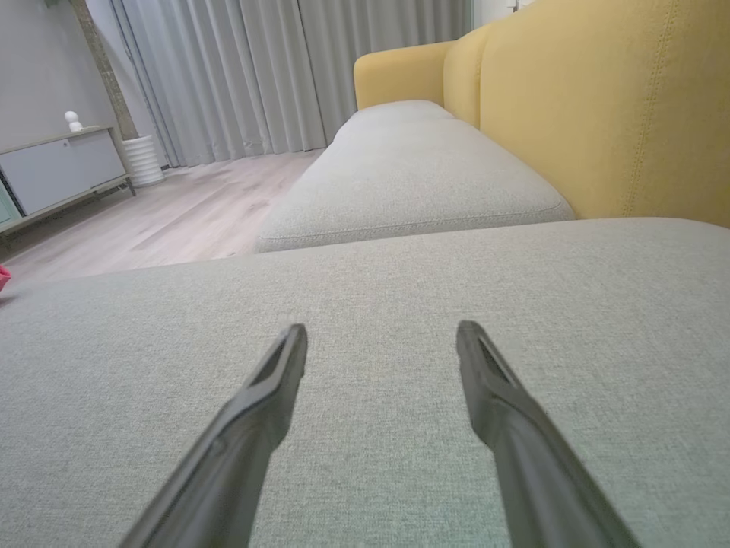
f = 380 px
Input: Depth difference? the spot at (272, 58) vs. the spot at (65, 422).
Output: by 320 centimeters
Input: Is the spot at (651, 106) farther from the camera than the spot at (366, 124)? Reply YES or NO.
Output: NO
Input: is the spot at (75, 140) behind the spot at (119, 192) depth-wise
Reply YES or NO.
Output: NO
